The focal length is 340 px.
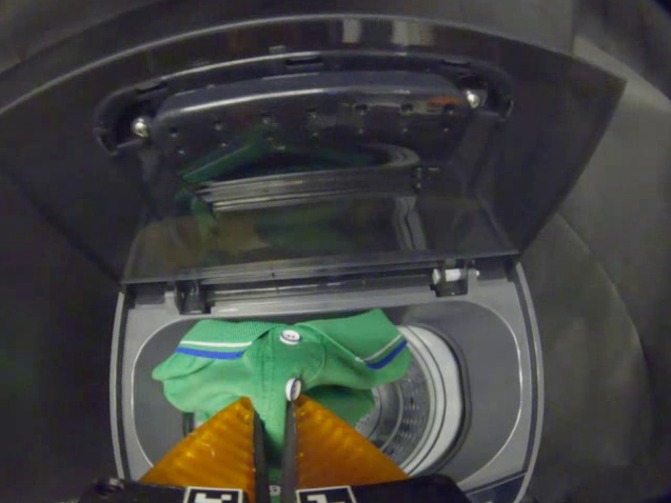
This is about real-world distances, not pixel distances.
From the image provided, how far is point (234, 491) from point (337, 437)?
1.86 inches

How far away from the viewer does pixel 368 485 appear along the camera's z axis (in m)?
0.063

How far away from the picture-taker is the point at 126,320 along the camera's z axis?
0.255 m

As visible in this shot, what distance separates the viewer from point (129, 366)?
0.236 meters

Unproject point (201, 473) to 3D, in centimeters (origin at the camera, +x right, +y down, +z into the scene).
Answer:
(-3.4, 7.2, 7.0)

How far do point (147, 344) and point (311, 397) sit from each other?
0.631ft

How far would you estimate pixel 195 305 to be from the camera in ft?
0.842

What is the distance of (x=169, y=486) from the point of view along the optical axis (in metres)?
0.054

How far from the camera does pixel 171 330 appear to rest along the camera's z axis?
10.23 inches

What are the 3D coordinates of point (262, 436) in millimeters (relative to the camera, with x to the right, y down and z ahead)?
(-24, 78, 105)

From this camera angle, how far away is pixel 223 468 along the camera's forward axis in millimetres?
74

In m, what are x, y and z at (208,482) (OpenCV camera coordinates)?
(-0.031, 0.072, 0.065)

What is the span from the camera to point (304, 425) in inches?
4.12

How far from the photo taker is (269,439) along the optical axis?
10.5cm
